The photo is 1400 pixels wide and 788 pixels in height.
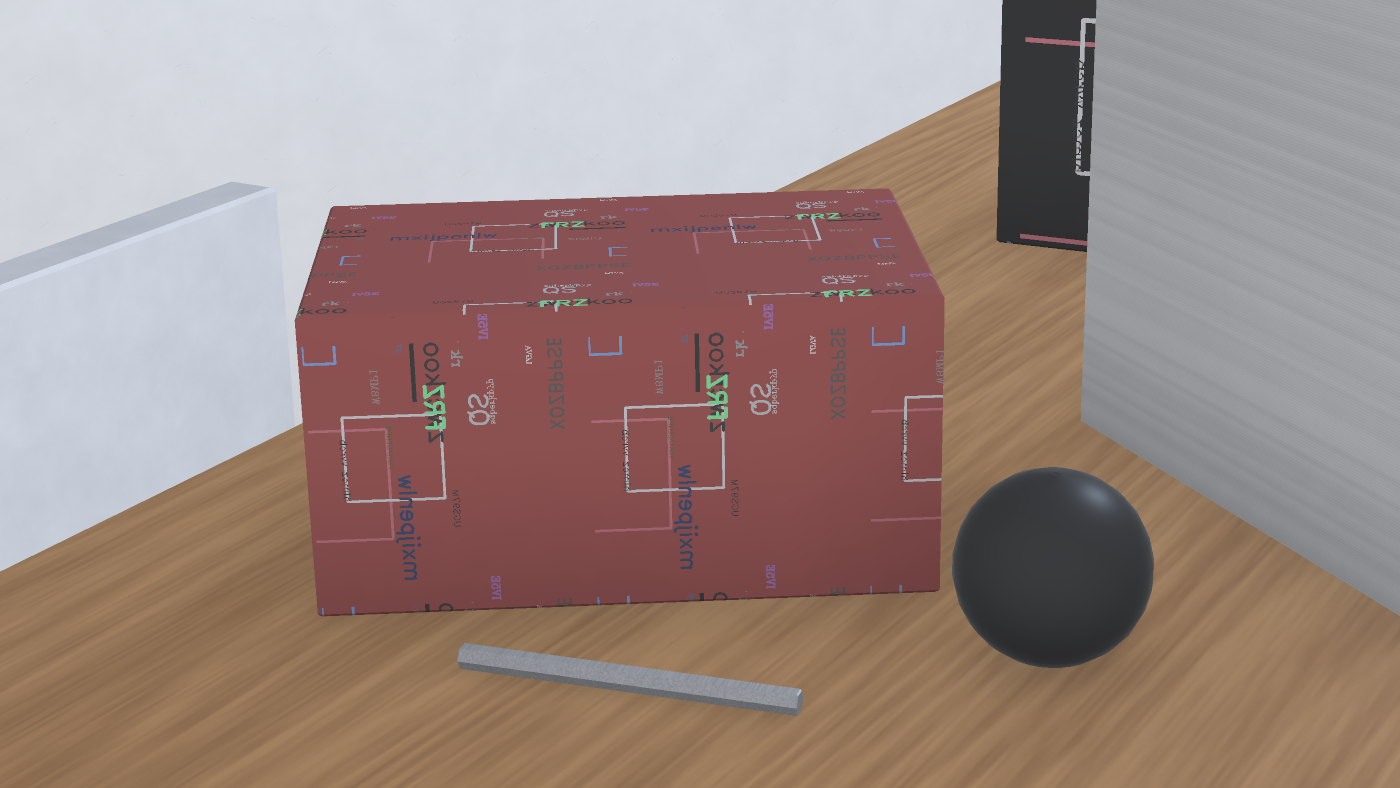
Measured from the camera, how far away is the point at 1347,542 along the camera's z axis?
52.0cm

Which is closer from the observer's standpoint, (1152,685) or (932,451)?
(1152,685)

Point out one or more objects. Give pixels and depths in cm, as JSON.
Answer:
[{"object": "box", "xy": [621, 402], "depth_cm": 50.2}]

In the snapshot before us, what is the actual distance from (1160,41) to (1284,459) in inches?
3.95

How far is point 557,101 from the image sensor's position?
3020 mm

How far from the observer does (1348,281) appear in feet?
1.660

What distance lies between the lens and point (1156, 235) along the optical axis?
1.877ft

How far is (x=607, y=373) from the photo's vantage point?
50.0cm

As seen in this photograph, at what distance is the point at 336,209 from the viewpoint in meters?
0.568

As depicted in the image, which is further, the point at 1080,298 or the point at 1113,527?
the point at 1080,298

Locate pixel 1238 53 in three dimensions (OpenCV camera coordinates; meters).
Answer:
(0.117, -0.074, 0.530)

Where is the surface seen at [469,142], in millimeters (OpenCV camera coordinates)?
(-283, -309, 2992)

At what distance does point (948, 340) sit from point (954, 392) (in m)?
0.042

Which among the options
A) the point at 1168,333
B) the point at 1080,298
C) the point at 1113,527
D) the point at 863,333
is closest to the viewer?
the point at 1113,527

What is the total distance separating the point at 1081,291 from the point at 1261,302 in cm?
18.3

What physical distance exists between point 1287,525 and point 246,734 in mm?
232

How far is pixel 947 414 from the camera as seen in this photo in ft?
2.046

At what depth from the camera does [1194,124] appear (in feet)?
1.806
